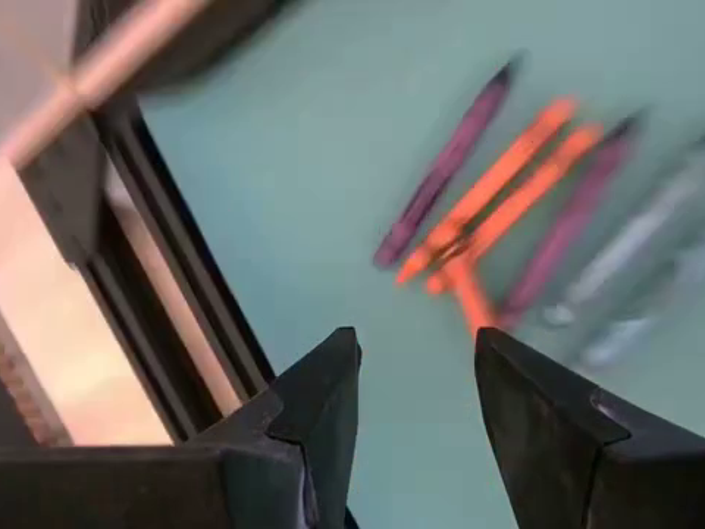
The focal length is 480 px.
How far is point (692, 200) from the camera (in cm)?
14.7
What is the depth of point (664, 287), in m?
0.15
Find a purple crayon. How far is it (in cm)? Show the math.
Pixel: (483, 109)
Edge pixels: (378, 267), (514, 62)
Apparent size = sqrt((514 - 378)**2 + (267 - 62)**2) = 246 px
Real size ~ 8.4 cm
Depth = focal length * real size / apparent size = 480 * 8.4 / 246 = 16.4 cm
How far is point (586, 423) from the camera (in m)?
0.06
